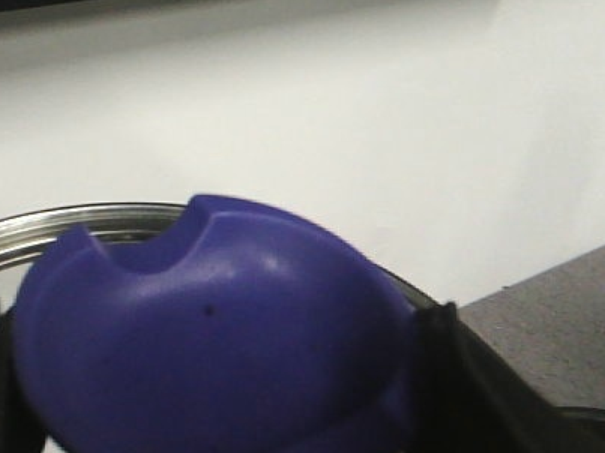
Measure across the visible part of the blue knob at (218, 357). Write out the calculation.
Actual span ≈ 5.5 cm
Opposite edges: (14, 349), (410, 365)
Span in the image = sqrt((410 - 14)^2 + (365 - 349)^2) = 396 px
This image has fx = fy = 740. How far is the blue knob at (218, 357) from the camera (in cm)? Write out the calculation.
Distance from the camera = focal length * actual span / span in the image = 740 * 5.5 / 396 = 10.3 cm
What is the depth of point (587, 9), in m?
0.536
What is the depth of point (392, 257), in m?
0.527
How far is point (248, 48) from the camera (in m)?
0.405
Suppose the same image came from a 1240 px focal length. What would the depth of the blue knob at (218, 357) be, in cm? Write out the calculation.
Distance from the camera = focal length * actual span / span in the image = 1240 * 5.5 / 396 = 17.2 cm
